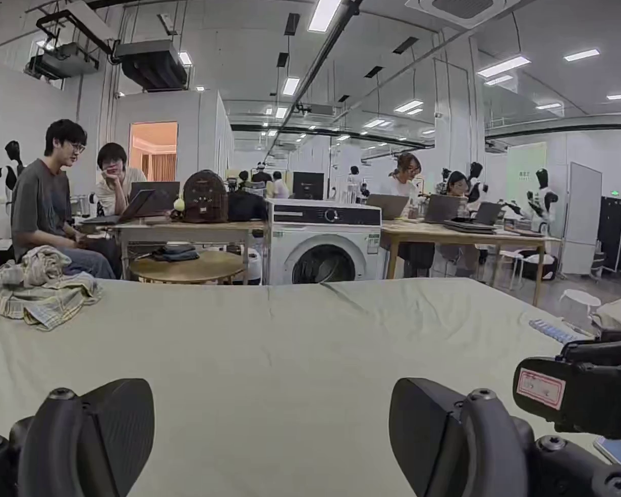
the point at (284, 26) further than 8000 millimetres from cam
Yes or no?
no
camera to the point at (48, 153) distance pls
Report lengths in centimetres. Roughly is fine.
about 107 centimetres
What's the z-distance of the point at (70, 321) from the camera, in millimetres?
about 548 millimetres
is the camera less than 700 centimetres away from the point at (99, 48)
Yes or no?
yes
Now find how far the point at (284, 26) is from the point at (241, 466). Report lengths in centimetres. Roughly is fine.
about 781 centimetres
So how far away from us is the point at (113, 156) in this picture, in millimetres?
about 1509 millimetres
